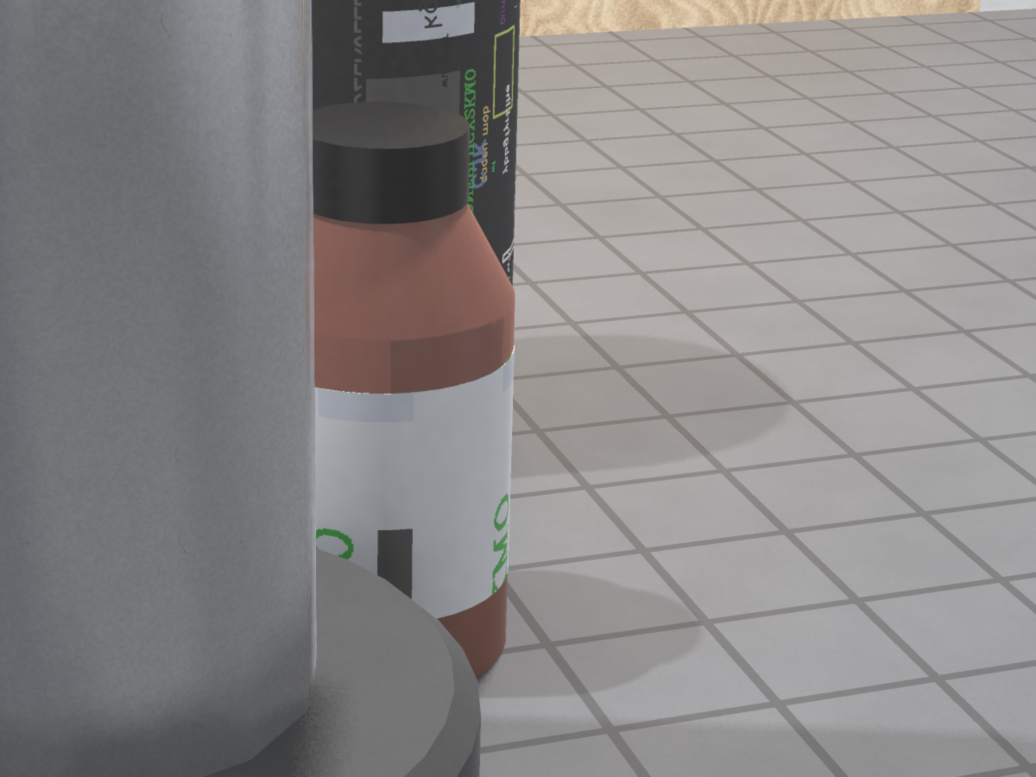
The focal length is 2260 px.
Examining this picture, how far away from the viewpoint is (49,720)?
0.298 metres

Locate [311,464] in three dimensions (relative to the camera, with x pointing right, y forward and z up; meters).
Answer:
(-0.030, 0.323, -0.011)

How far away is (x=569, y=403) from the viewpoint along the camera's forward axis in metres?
0.531

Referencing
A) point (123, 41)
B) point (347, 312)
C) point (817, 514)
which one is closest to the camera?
point (123, 41)

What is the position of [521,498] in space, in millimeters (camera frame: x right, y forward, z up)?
(1, 481, -23)

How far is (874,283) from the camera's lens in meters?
0.616

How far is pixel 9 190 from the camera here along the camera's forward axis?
10.66 inches

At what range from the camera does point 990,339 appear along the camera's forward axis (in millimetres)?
578

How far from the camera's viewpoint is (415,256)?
37.8cm

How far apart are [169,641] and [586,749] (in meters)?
0.109

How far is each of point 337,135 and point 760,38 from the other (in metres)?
0.529

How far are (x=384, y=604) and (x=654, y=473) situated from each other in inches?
5.74

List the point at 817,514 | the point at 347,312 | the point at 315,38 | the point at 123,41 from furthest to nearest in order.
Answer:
the point at 817,514
the point at 315,38
the point at 347,312
the point at 123,41

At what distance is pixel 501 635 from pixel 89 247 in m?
0.161

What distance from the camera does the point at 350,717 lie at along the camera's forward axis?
326 mm

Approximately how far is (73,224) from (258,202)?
0.026 meters

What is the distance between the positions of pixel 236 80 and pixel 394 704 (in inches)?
3.94

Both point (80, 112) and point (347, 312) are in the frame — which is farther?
point (347, 312)

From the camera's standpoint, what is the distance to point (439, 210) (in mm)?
380

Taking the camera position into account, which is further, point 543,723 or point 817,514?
point 817,514

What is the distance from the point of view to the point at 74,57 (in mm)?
266

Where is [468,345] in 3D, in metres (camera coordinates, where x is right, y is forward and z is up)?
(-0.008, 0.382, 0.007)

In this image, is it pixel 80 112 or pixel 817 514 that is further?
pixel 817 514
